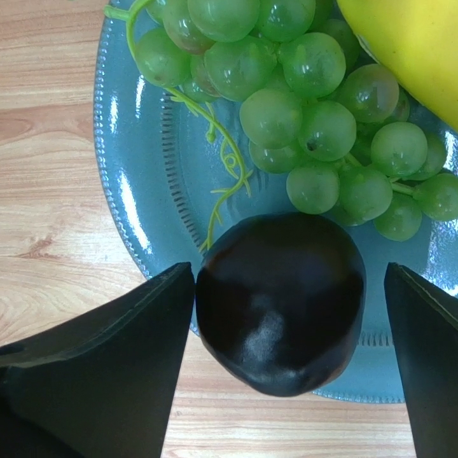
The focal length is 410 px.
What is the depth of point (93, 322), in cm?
9.1
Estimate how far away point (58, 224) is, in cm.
20.3
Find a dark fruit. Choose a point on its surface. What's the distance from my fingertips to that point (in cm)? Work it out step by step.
Where the fingertips would meet: at (288, 275), depth ≈ 14.9 cm
Dark fruit: at (280, 301), depth ≈ 12.4 cm
Ahead = object depth − fingertip depth = 12.4 − 14.9 = -2.5 cm
Right of the fingertips ≈ -0.2 cm
Down from the fingertips ≈ 0.5 cm
Straight-line distance = √(ahead² + right² + down²) = √((-2.5)² + (-0.2)² + 0.5²) = 2.6 cm
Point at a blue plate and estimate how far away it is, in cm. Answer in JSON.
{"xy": [146, 172], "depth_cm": 17.0}
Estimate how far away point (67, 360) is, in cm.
6.7
